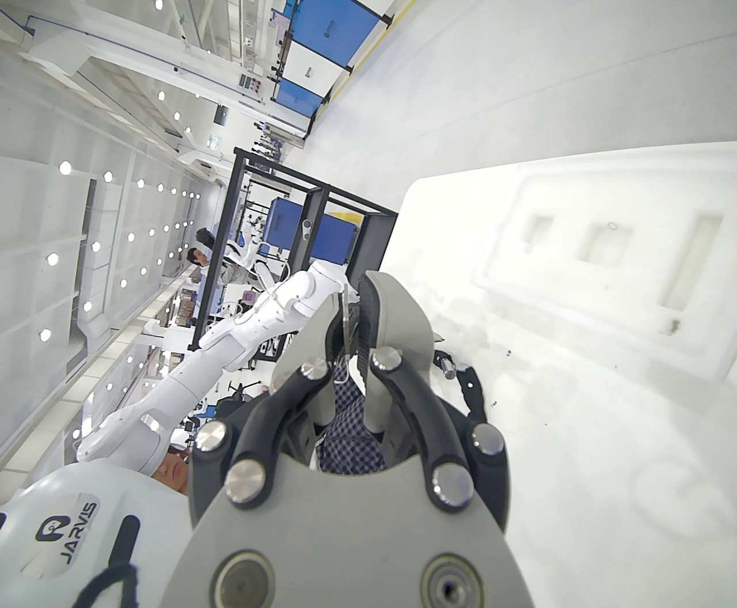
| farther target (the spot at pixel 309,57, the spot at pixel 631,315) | the spot at pixel 309,57 |
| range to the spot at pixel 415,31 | 8 feet |
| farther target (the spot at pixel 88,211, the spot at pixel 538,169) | the spot at pixel 88,211 |
